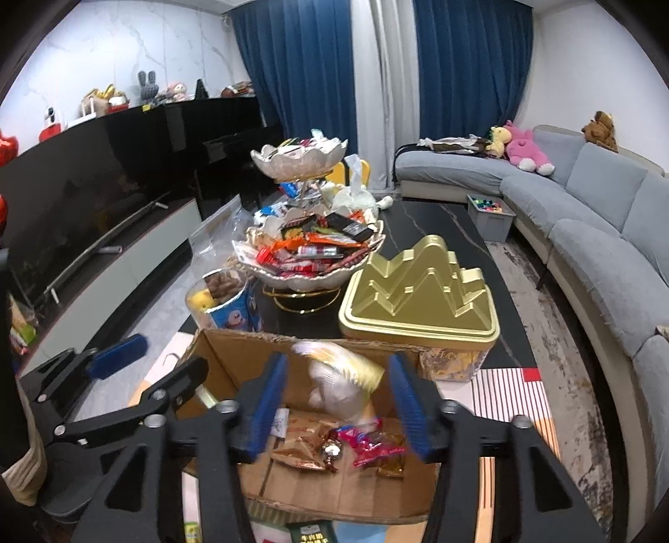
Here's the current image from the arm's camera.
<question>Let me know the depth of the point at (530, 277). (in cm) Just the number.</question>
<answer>110.5</answer>
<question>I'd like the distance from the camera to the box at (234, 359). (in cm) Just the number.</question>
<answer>26.4</answer>
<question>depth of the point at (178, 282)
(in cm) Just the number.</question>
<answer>134.9</answer>
